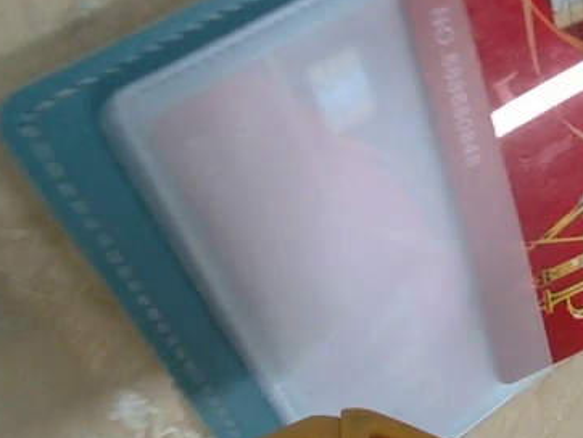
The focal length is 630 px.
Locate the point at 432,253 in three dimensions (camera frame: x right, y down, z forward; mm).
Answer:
(24, 6, 108)

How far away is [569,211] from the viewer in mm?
111

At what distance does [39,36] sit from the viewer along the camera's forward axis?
0.270ft

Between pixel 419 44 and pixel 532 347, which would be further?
pixel 532 347

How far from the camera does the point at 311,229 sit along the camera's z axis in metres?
0.097

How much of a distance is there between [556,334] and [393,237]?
4.7 cm

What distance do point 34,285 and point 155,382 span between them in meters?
0.027

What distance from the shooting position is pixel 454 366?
119 mm

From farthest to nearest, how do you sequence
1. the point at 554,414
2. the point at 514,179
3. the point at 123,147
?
the point at 554,414, the point at 514,179, the point at 123,147

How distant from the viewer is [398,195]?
101 mm

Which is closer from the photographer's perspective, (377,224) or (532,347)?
(377,224)

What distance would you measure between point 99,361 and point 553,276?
0.272 feet

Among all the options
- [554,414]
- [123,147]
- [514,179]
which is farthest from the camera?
[554,414]

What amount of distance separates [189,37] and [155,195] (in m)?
0.022

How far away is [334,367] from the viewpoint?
0.109 metres

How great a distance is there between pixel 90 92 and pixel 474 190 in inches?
2.46

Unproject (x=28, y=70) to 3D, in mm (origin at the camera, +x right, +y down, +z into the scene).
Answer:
(-34, -19, 83)

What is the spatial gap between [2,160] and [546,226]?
9.0 cm

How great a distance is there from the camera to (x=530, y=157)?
0.343ft

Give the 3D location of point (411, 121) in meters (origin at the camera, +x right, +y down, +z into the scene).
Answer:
(0.019, -0.015, 0.097)

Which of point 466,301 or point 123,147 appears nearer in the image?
point 123,147

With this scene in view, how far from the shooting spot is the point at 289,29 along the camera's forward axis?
0.279ft

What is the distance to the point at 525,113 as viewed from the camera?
0.330 ft
